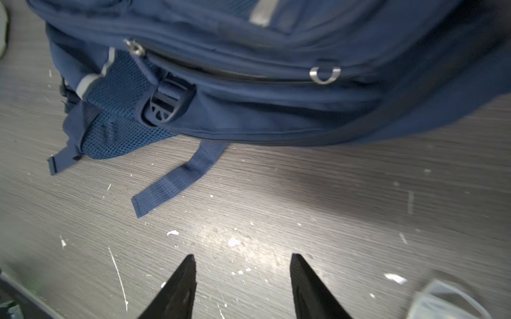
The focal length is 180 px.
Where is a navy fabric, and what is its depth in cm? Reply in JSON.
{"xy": [164, 189], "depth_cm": 20.8}
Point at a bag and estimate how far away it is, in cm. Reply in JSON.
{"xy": [263, 72], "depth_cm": 10.9}
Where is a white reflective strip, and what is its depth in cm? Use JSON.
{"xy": [87, 80], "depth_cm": 17.3}
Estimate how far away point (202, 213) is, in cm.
19.3
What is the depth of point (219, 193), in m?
0.187
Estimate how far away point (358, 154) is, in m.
0.146
